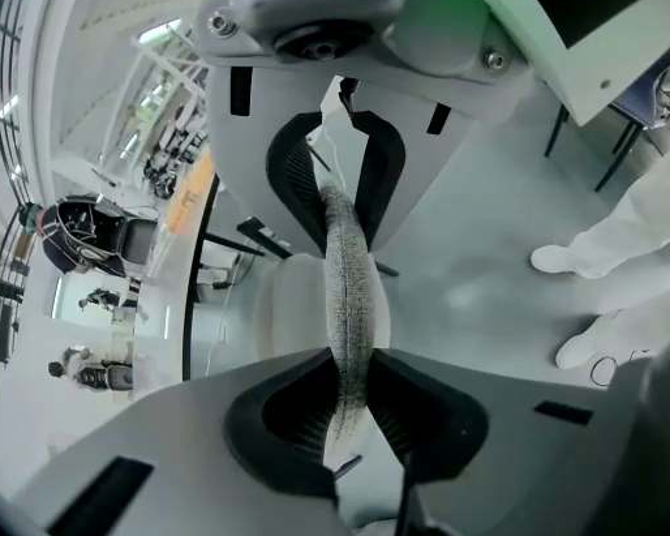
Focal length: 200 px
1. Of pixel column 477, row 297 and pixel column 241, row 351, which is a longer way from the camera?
pixel column 241, row 351
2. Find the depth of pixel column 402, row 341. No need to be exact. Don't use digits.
seventy-nine centimetres
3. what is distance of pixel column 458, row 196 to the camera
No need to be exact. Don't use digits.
eighty centimetres
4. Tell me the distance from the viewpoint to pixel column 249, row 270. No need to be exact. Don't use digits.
one hundred fifty-four centimetres
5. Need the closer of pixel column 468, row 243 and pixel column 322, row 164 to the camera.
pixel column 468, row 243
